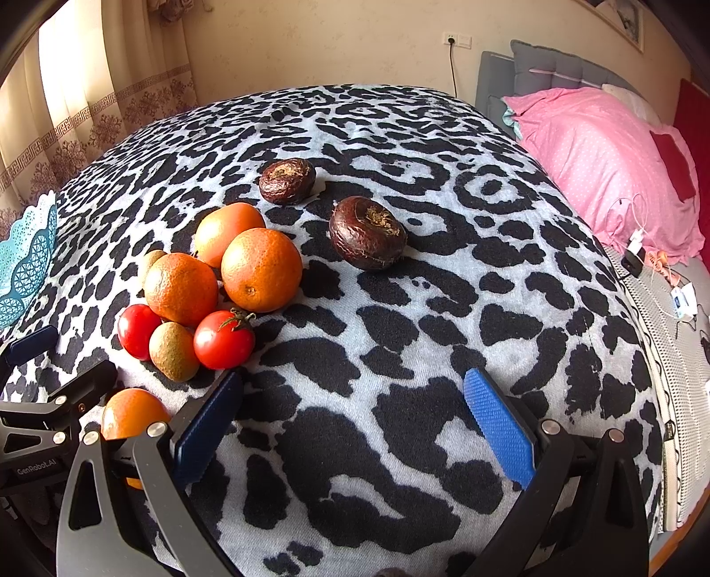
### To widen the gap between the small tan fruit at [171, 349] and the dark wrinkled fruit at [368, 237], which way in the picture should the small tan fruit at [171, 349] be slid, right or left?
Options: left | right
left

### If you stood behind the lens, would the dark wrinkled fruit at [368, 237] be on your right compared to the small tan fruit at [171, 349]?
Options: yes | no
yes

